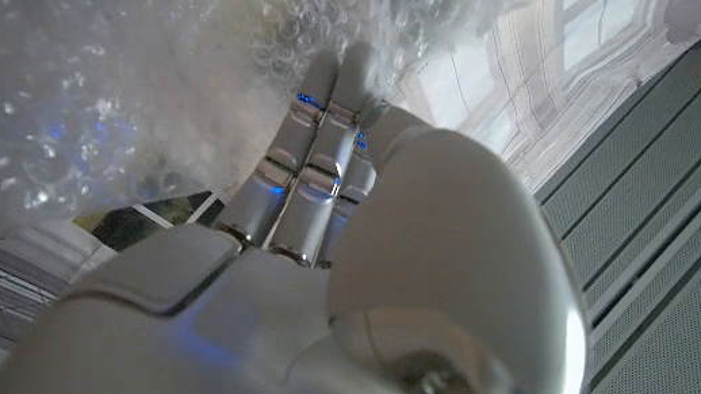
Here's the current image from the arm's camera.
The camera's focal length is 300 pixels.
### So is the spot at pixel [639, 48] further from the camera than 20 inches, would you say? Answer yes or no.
yes

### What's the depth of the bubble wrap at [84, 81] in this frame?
The camera is 15.9 inches from the bubble wrap at [84, 81].

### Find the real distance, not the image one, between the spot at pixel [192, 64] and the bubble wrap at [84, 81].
I get 5.5 inches.

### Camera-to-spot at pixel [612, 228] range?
49.3 inches.

